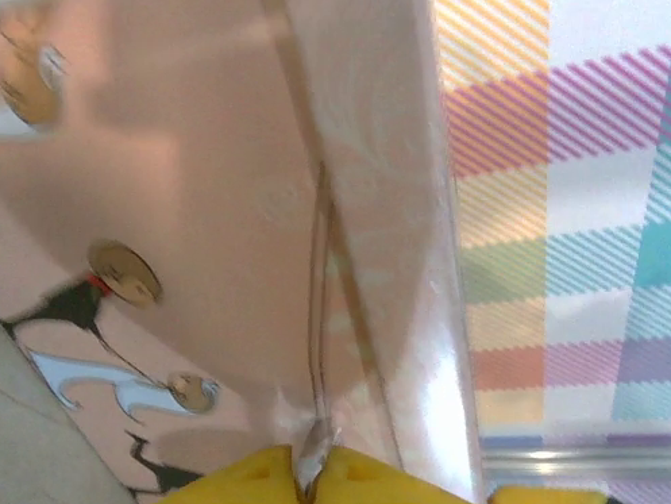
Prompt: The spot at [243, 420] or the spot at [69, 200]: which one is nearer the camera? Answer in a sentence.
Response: Of the spot at [69, 200] and the spot at [243, 420], the one nearer the lens is the spot at [69, 200].

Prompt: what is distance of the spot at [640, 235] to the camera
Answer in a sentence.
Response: The depth of the spot at [640, 235] is 53.7 cm.

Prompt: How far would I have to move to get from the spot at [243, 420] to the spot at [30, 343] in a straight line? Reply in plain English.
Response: Straight-line distance, the spot at [243, 420] to the spot at [30, 343]: 4.4 cm.

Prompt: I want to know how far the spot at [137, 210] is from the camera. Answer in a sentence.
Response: The distance between the lens and the spot at [137, 210] is 8.0 cm.

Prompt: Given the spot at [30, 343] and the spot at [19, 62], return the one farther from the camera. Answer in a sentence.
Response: Depth comparison of the spot at [30, 343] and the spot at [19, 62]: the farther is the spot at [30, 343].

